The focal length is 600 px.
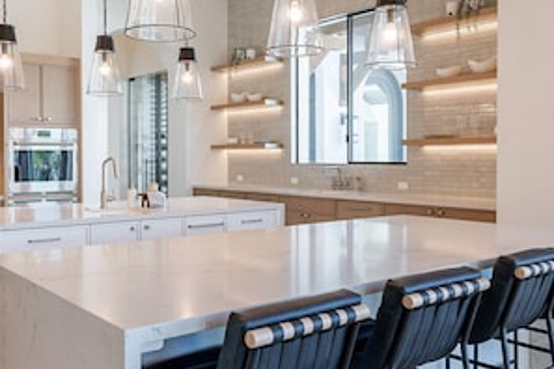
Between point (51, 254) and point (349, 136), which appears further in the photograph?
point (349, 136)

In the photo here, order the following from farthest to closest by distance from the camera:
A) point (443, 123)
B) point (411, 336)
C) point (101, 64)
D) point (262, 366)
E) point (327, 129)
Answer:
point (327, 129), point (443, 123), point (101, 64), point (411, 336), point (262, 366)

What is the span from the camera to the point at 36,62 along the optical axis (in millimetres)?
5921

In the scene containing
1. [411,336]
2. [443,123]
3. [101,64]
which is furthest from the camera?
[443,123]

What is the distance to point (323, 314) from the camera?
1573 millimetres

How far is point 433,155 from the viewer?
5.70 meters

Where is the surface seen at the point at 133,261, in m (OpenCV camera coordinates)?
(-0.54, 0.29, 2.21)

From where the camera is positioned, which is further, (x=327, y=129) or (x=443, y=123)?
(x=327, y=129)

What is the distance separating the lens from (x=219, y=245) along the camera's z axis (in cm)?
262

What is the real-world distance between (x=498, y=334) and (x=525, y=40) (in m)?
2.43

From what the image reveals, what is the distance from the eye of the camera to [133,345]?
1.46 metres

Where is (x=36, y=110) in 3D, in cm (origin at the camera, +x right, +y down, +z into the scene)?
(-249, -76, 596)

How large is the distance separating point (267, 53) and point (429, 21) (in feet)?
9.79

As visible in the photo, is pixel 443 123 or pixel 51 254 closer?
pixel 51 254

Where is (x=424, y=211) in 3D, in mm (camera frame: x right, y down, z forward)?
(1202, 214, 5078)

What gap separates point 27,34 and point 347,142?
3716mm

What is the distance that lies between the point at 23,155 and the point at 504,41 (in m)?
4.48

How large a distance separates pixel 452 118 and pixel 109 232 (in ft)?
10.9

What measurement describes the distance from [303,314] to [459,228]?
2059 millimetres

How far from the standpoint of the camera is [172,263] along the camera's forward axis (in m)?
2.20

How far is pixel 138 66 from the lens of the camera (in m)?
9.02

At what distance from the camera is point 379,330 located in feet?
6.18

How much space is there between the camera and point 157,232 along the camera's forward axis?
3.96 metres
